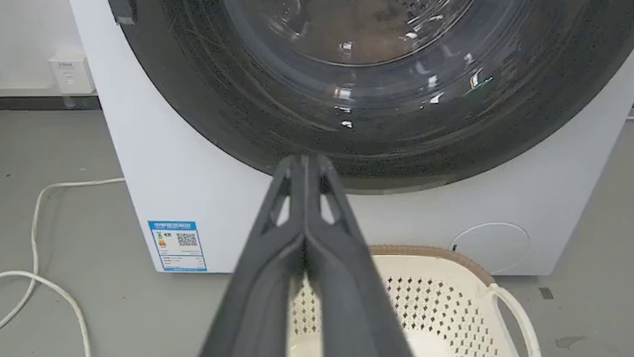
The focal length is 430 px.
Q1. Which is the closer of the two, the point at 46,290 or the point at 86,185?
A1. point at 46,290

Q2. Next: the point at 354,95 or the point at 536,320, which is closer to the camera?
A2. point at 354,95

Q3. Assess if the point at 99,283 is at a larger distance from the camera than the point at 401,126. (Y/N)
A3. Y

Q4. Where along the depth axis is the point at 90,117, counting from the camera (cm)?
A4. 112.1

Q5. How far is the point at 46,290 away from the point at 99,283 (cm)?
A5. 8.4

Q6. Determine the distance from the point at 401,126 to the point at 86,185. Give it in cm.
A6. 73.1

